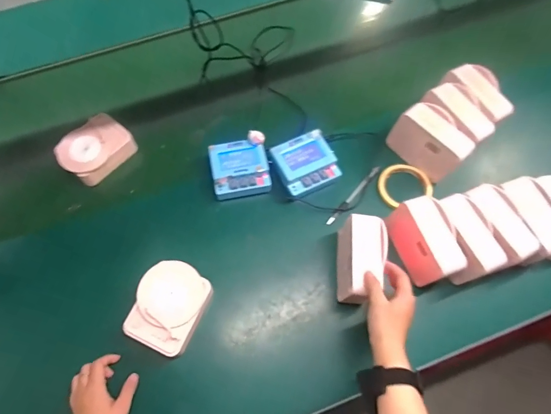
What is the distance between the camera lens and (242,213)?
0.681 m

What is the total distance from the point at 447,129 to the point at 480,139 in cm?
5.7

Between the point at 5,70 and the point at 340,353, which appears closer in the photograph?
the point at 340,353

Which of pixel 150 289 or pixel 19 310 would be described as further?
pixel 19 310

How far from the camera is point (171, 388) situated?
0.576 metres

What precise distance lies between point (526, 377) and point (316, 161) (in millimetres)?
1238

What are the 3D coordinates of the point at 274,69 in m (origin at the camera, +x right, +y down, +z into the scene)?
(-0.004, -0.306, 0.816)

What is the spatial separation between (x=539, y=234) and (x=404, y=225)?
195 mm

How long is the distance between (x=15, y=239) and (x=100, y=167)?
8.71 inches

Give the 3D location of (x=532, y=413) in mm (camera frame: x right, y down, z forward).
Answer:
(876, 710, 1344)

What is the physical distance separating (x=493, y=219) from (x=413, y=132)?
19.5 centimetres

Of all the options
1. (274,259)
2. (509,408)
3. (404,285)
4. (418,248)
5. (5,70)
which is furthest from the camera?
(509,408)

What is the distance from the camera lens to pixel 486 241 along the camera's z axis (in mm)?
585

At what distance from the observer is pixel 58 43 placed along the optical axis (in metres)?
0.803

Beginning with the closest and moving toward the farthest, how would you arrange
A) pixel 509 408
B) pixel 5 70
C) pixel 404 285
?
pixel 404 285 → pixel 5 70 → pixel 509 408

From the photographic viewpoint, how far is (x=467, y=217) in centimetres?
59.4

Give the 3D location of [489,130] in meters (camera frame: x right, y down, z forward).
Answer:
(0.362, -0.130, 0.659)

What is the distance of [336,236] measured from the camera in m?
0.663

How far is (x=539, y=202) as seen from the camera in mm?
605

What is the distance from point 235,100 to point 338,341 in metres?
0.496

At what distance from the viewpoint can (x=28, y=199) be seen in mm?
705

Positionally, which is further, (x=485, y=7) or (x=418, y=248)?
(x=485, y=7)

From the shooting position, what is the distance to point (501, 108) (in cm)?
67.7
